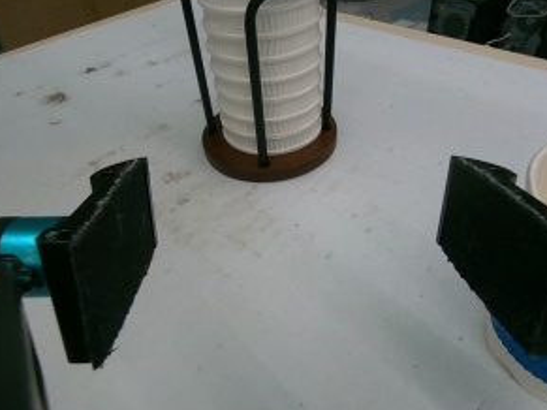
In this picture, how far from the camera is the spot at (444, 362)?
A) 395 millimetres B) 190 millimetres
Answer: B) 190 millimetres
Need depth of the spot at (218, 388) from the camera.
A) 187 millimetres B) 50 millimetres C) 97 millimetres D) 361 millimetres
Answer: A) 187 millimetres
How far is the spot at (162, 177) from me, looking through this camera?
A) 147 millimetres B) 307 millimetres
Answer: B) 307 millimetres
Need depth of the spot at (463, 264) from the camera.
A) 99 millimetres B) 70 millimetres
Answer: A) 99 millimetres
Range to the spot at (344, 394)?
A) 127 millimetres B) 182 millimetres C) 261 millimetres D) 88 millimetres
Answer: B) 182 millimetres
